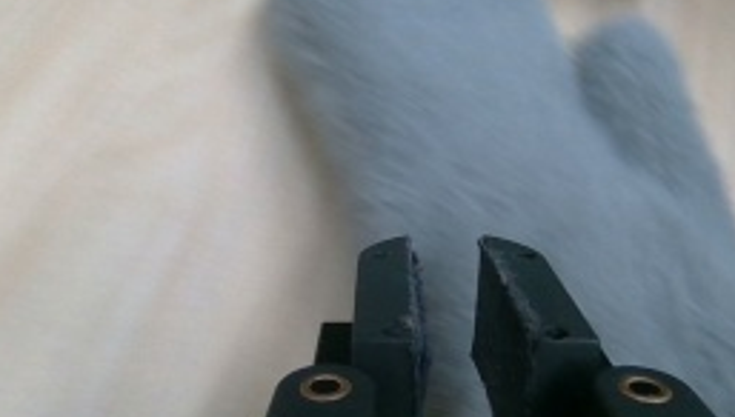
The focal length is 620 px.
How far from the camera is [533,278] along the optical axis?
8.9 cm

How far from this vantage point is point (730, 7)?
222 millimetres

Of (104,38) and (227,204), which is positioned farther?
(104,38)

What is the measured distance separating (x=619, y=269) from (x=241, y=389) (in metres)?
0.09

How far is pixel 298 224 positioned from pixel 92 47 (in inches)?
3.27

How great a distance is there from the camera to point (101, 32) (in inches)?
7.46

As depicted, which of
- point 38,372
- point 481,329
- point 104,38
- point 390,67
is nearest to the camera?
point 481,329

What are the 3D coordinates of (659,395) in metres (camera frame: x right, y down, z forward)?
(0.034, 0.022, 0.069)

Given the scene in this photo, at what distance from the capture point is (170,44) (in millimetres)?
190

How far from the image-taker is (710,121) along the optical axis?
0.19m

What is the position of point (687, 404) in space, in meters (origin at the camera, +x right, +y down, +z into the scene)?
(0.036, 0.022, 0.066)

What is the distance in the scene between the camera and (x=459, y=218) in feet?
0.45

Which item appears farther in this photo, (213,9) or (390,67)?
(213,9)

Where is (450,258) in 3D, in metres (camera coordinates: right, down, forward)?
(0.018, 0.011, 0.135)

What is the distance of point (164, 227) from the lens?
6.28 inches

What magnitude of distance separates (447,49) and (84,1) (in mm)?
113

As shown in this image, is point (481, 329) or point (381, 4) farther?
point (381, 4)

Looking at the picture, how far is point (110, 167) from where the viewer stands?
16.7 cm

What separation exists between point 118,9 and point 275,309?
4.30 inches

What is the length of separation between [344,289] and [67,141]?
0.09 meters

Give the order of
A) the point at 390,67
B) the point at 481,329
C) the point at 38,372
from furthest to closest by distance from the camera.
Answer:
the point at 390,67 > the point at 38,372 > the point at 481,329

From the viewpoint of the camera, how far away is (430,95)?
0.15m

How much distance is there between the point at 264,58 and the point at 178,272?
0.07 meters
